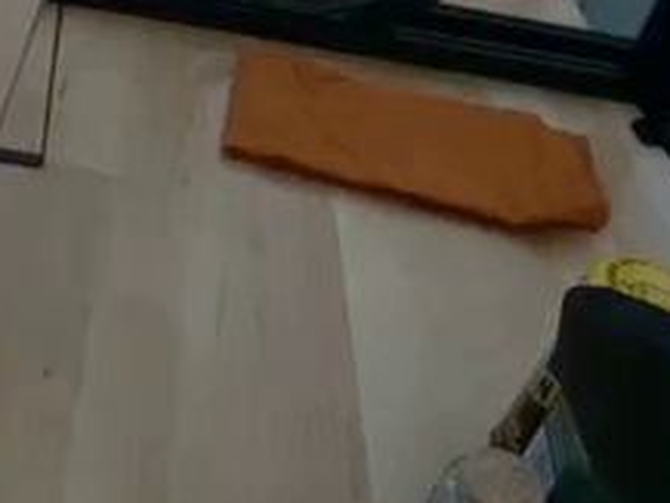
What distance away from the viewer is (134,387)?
442mm

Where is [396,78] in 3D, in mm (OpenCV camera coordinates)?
(41, -123, 726)

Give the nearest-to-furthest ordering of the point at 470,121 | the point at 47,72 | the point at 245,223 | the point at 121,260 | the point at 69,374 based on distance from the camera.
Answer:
the point at 69,374
the point at 121,260
the point at 245,223
the point at 47,72
the point at 470,121

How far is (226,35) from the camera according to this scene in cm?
70.7

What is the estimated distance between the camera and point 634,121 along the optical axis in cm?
76.5

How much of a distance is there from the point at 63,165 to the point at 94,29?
162 mm

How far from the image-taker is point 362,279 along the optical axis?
544 millimetres

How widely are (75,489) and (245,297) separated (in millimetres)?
145

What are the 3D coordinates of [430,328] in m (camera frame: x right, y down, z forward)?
(0.045, 0.038, 0.530)

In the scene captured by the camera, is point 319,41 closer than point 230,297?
No

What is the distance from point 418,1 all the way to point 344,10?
0.053 metres

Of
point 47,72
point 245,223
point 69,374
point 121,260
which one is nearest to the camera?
point 69,374

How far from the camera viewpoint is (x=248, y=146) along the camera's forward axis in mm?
600

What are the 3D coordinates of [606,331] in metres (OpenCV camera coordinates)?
(0.026, 0.008, 0.107)

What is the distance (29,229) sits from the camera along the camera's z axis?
49.8 centimetres

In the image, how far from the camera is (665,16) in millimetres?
765

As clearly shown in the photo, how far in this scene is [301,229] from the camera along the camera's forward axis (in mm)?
562

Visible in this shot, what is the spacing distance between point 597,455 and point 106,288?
1.305 ft

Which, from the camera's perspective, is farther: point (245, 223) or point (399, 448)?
point (245, 223)

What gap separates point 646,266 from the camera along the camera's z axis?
42.2cm

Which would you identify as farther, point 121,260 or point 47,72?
point 47,72

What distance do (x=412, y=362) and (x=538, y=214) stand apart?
0.159 metres

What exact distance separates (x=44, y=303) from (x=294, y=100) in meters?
0.253
